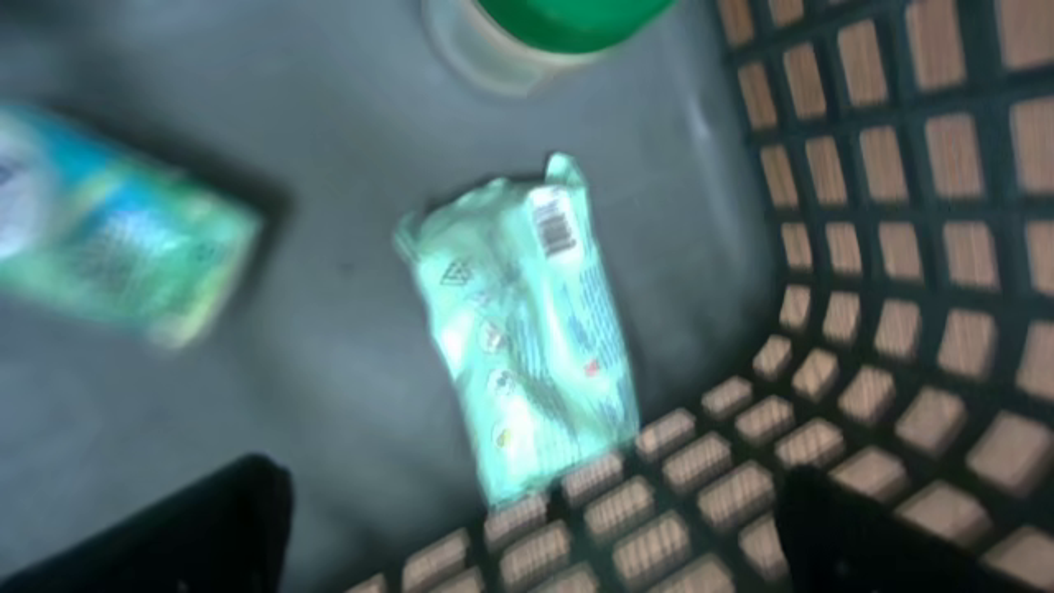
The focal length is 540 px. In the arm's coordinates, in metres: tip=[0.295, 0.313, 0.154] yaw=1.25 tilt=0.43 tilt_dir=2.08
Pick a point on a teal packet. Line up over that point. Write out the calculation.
Teal packet: pixel (499, 252)
Spot straight below the gripper: (436, 341)
Offset right in the picture ≈ 0.024 m
Offset up in the picture ≈ 0.035 m
Picture right, in the arm's axes = (cos(yaw), sin(yaw)) = (cos(1.25), sin(1.25)) = (0.315, 0.949)
Picture up, in the arm's axes = (-sin(yaw), cos(yaw)) = (-0.949, 0.315)
Move = offset right × picture right + offset up × picture up = 0.024 × (0.315, 0.949) + 0.035 × (-0.949, 0.315) = (-0.026, 0.034) m
New position = tip + move = (0.295, 0.313) + (-0.026, 0.034) = (0.269, 0.347) m
Distance to move = √((-0.026)² + 0.034²) = 0.043 m
Lined up before moving (within 0.02 m)? 0.043 ≥ 0.02, so no
